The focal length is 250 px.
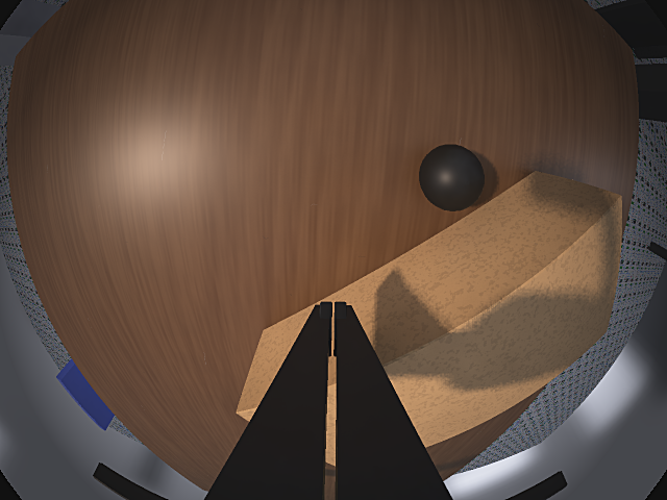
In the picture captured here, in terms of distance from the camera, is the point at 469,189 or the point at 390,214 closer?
the point at 469,189

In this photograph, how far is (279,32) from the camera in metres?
0.112

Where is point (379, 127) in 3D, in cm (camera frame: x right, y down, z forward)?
(2.8, -7.5, 13.8)

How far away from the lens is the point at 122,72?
0.111m

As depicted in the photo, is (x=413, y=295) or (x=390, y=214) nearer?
(x=413, y=295)

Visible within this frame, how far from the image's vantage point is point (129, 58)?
10.7 cm

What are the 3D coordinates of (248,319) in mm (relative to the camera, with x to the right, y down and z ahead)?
(-71, 58, 195)

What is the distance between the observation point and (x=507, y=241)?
112mm

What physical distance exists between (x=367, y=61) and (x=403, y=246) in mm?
126

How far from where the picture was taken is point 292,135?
0.140 meters

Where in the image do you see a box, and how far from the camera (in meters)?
(477, 307), 0.093 meters

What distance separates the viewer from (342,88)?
0.422 ft

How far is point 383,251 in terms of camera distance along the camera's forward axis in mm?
170

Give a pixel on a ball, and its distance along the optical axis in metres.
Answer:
(451,177), 0.113 metres

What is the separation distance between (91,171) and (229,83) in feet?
0.521

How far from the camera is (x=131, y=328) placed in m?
0.209

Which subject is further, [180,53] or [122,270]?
[122,270]

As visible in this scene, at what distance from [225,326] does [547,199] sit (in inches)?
10.36

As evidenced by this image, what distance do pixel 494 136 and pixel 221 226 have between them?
0.204m
